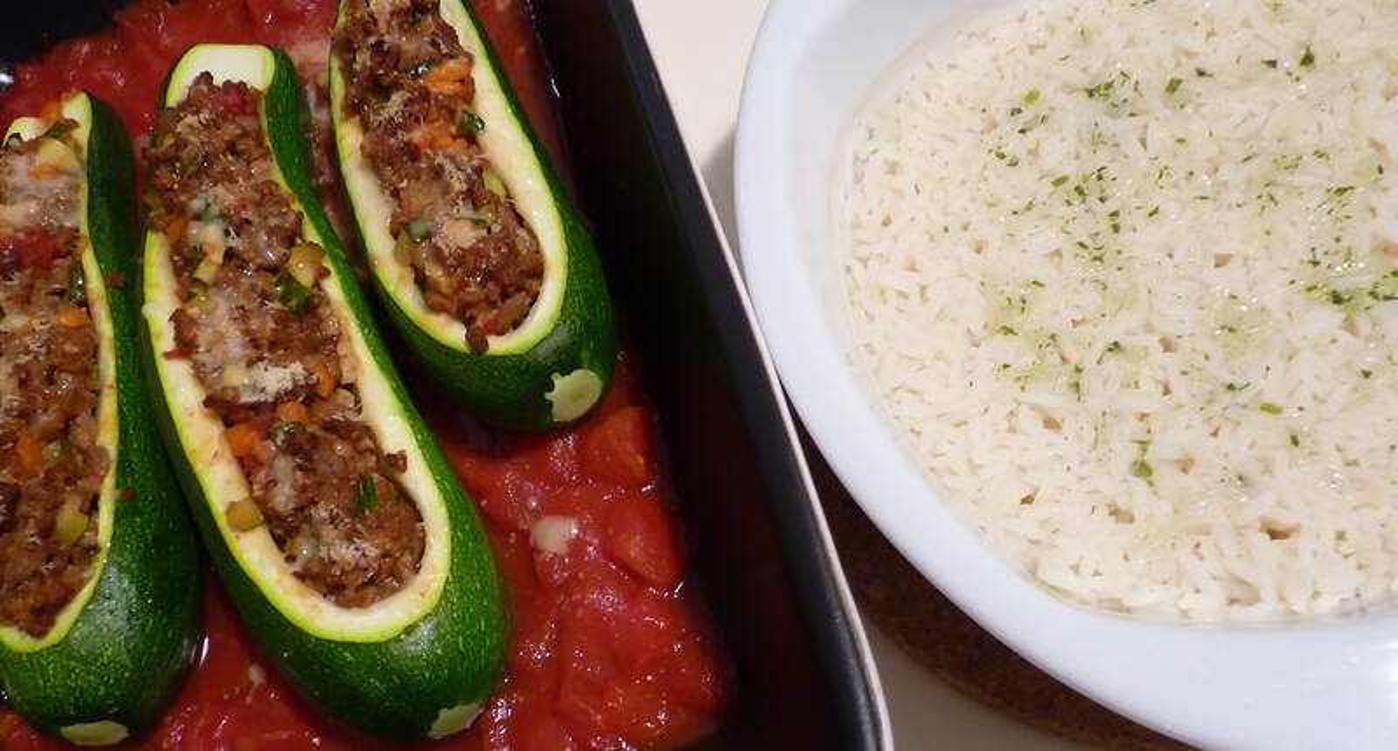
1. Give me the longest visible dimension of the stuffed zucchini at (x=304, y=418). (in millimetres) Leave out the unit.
166
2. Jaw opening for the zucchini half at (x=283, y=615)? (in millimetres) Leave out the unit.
57
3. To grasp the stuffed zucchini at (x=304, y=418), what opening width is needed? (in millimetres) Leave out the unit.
54
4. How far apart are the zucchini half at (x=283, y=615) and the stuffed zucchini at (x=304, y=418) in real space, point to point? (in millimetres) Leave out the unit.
47
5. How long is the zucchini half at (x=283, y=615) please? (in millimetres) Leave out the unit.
161
